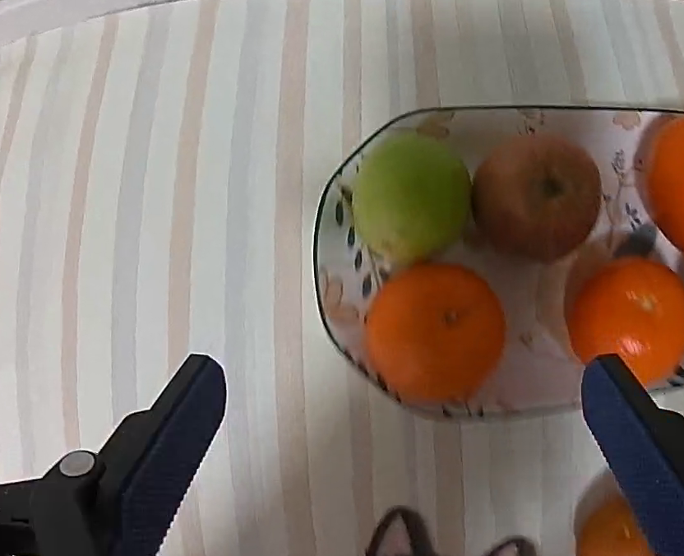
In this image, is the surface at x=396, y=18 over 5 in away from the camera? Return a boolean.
True
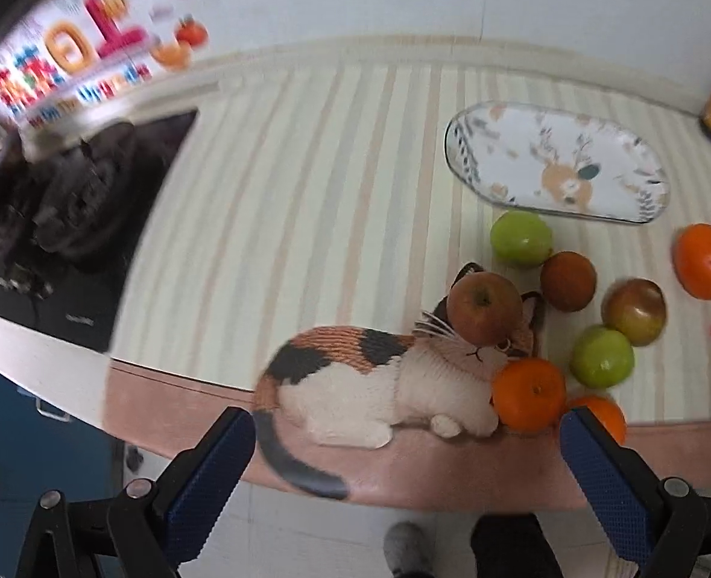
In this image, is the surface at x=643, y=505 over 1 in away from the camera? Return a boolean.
True
